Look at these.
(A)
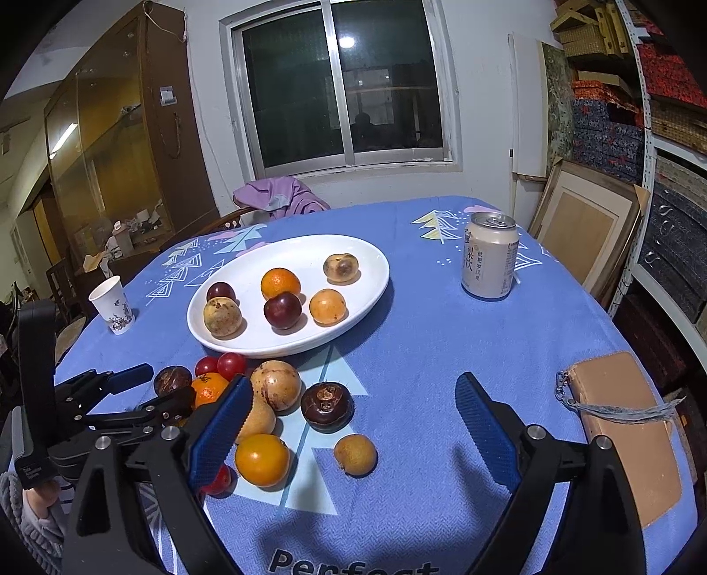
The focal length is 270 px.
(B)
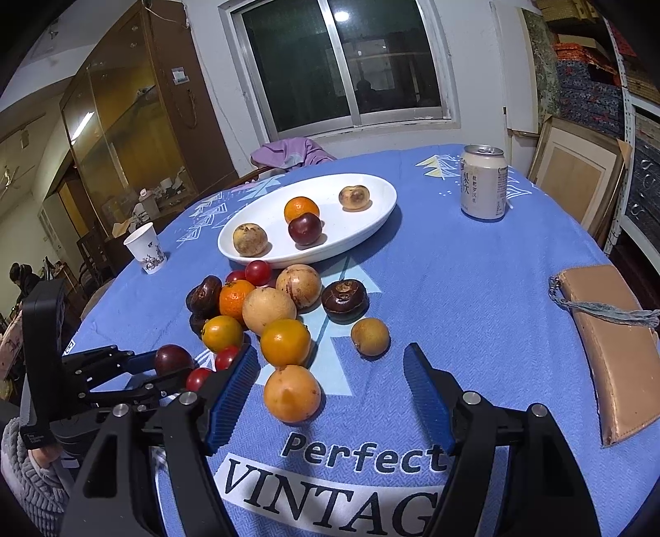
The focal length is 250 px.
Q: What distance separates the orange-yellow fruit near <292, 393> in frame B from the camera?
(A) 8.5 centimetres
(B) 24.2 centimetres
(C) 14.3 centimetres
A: (C)
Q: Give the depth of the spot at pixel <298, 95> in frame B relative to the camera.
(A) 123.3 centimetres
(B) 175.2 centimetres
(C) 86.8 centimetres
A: (A)
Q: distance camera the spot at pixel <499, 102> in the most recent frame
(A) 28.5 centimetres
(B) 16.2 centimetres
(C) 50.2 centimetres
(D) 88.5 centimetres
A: (D)
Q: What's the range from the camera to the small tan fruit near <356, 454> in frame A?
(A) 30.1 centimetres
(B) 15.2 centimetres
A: (B)
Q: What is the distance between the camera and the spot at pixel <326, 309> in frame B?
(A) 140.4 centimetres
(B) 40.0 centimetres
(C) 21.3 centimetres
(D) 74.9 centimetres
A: (C)
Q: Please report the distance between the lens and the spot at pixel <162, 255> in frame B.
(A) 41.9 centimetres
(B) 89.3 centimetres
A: (A)
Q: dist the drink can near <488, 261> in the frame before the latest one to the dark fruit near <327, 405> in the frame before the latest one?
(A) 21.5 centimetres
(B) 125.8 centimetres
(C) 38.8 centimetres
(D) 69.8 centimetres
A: (A)
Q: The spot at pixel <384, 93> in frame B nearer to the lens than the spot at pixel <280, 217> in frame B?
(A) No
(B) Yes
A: (A)
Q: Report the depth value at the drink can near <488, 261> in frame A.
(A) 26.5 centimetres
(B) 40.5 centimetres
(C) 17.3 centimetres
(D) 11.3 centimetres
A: (A)
